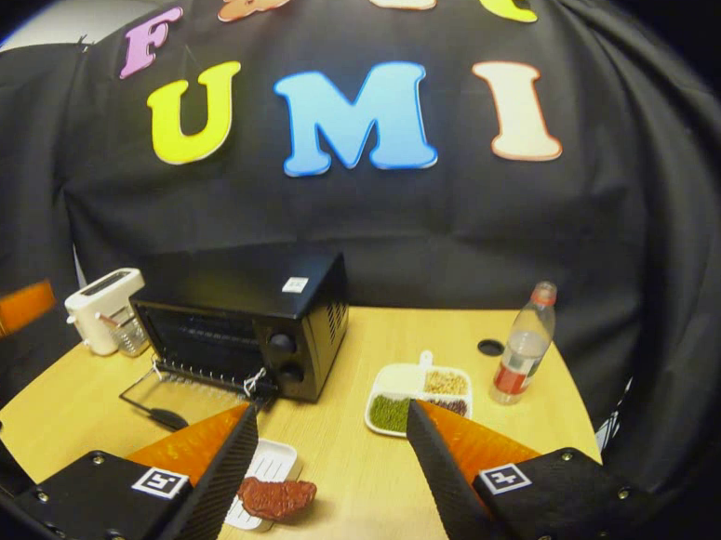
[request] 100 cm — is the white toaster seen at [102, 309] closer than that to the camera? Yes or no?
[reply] Yes
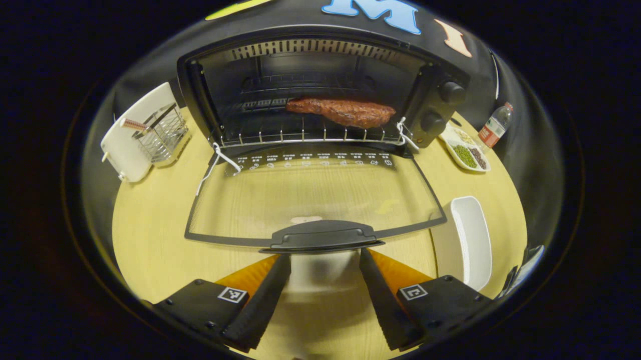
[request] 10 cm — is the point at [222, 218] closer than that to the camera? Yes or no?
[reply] No
